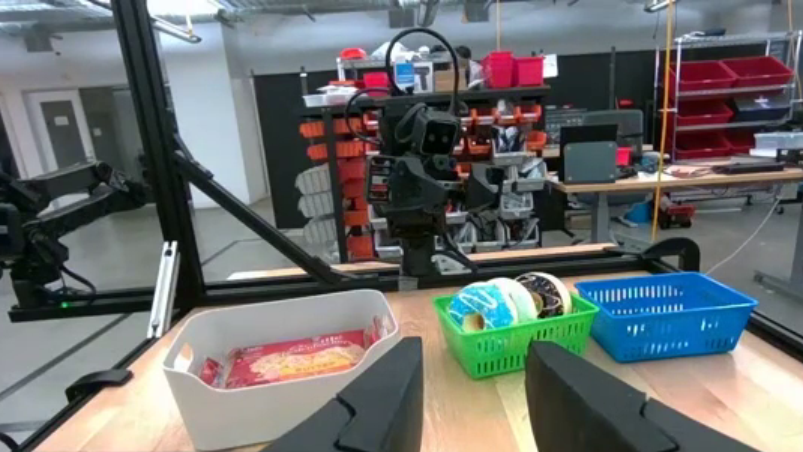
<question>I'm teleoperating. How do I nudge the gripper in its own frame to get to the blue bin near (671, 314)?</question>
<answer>228 mm to the right / 147 mm down / 332 mm forward</answer>
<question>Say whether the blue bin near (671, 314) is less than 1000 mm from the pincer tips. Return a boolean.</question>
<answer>true</answer>
